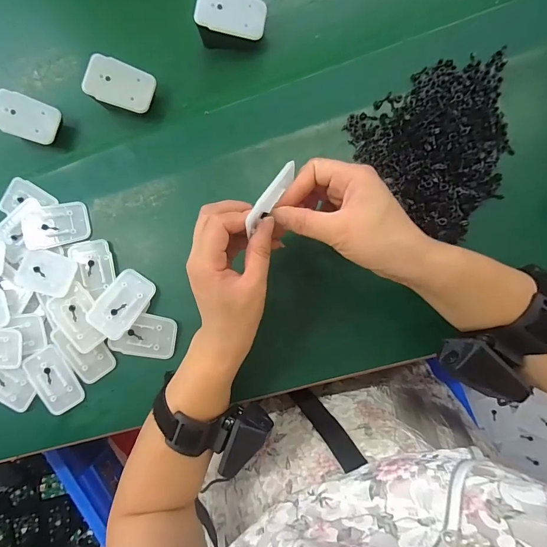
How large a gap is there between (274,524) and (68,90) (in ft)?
1.569

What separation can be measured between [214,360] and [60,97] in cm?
35.2

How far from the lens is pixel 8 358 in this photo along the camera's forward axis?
0.326 meters

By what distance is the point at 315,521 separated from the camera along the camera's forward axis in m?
0.247

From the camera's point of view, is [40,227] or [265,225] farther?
[40,227]

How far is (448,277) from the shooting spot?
0.864 ft

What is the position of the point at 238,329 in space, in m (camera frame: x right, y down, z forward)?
(-0.029, 0.044, 0.267)

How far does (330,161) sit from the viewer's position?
0.880 feet

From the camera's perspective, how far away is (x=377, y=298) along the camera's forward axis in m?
0.341

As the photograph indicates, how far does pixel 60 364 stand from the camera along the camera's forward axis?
1.093 ft

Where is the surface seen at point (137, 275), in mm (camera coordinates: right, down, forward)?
(-144, 3, 346)

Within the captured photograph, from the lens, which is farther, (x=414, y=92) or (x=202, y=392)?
(x=414, y=92)

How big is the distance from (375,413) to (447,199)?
0.220 m

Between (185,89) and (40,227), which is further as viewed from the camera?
(185,89)

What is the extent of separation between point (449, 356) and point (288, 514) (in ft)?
0.556

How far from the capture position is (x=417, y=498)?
233 mm

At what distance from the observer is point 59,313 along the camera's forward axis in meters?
0.326

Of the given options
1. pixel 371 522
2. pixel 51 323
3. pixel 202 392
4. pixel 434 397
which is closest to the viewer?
pixel 371 522

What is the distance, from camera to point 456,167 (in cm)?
34.8

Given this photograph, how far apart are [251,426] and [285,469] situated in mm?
92

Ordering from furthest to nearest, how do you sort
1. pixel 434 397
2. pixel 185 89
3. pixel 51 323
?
pixel 434 397 → pixel 185 89 → pixel 51 323

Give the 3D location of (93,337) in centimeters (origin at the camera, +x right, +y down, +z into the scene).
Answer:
(-18.4, 6.6, 32.8)

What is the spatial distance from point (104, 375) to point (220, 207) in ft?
0.733
